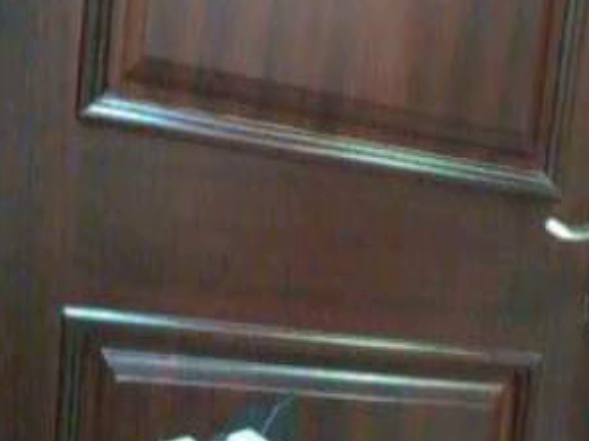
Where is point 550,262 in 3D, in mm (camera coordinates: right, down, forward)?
(263, 33, 625)

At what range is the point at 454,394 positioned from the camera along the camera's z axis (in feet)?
2.093

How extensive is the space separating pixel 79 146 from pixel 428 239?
12.33 inches

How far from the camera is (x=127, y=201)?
578mm

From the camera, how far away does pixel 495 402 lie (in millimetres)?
643

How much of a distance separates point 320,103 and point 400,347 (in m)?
0.196

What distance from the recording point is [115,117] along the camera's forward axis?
1.864 ft

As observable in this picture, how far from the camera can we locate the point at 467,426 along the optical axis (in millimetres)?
643

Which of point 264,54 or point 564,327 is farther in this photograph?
point 564,327

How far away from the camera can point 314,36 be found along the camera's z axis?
57.7 centimetres

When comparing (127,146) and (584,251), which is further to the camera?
(584,251)

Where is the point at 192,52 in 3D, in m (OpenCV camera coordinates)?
(-0.084, -0.108, 0.570)

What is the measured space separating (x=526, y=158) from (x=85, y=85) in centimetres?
40.5

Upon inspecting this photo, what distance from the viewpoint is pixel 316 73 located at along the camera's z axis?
581 mm

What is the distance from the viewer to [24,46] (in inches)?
21.91

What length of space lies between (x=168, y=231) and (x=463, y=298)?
0.929ft

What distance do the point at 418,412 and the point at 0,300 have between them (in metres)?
0.379

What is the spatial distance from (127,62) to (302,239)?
18.7cm

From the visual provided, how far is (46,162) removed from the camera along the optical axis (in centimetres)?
56.8

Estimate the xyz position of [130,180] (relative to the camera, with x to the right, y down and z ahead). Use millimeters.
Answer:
(-134, -26, 576)
